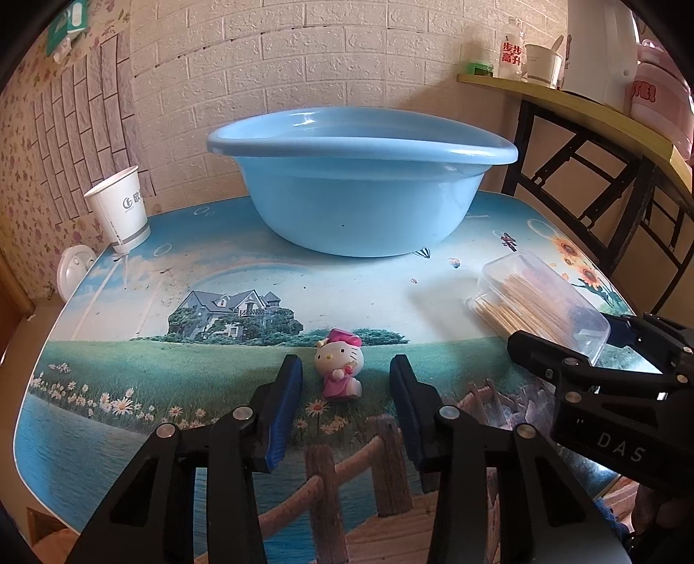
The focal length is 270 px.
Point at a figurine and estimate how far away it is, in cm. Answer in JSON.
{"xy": [338, 359], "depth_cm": 11.8}
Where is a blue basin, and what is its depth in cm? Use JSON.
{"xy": [338, 181], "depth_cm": 13.0}
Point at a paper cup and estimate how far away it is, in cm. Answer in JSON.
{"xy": [131, 226], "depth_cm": 21.2}
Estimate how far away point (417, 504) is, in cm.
8.1
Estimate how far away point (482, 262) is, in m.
0.198
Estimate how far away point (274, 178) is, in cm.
14.2
